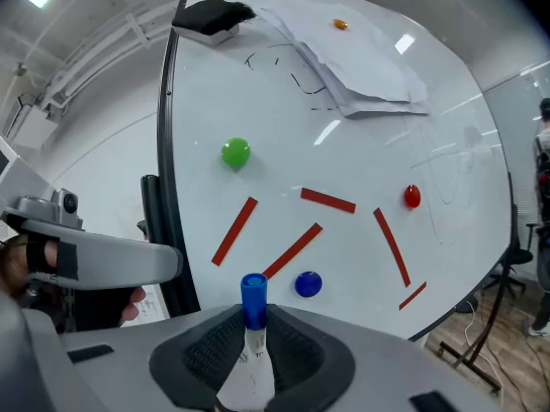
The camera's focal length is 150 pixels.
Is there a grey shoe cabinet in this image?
No
Locate the blue magnet with one point. Answer "not visible" if you can't see it.
307,284
Say the depth of the whiteboard located at 365,166. Measure in millimeters. Answer "not visible" if you can't see it.
145
Locate a blue-capped marker with one point. Answer "not visible" if you can't see it.
253,321
